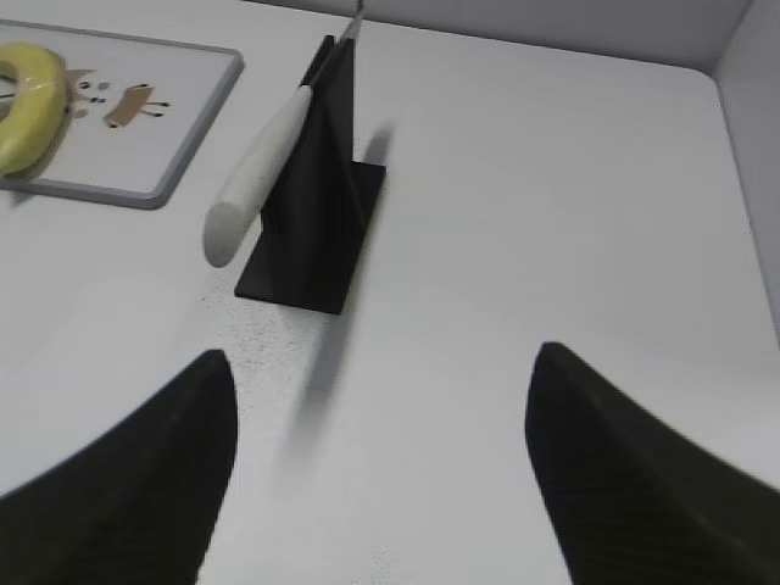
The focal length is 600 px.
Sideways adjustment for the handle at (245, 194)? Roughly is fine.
6 cm to the left
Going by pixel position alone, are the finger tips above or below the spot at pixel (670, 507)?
above
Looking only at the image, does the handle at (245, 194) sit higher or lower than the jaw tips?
higher
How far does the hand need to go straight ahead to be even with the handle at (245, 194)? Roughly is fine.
17 cm
